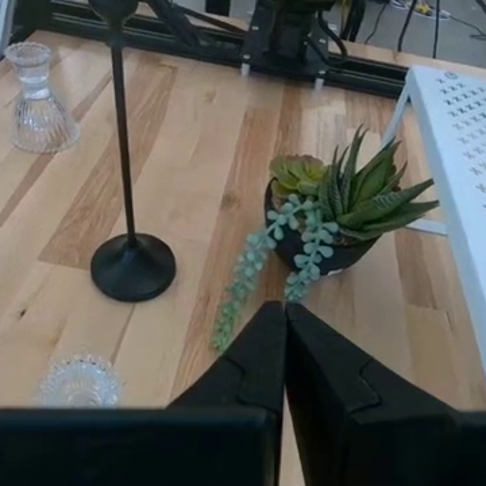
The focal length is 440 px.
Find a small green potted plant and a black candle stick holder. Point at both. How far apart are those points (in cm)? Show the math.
Small green potted plant: at (336, 204), depth ≈ 32.2 cm
Black candle stick holder: at (131, 261), depth ≈ 34.6 cm
Gap in the image plane ≈ 16.2 cm
Depth gap = 34.6 - 32.2 = 2.4 cm
Total distance = √(gap in the image plane² + depth gap²) = √(16.2² + 2.4²) = 16.4 cm
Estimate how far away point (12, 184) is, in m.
0.405
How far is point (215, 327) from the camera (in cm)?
33.4
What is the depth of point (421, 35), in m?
2.962
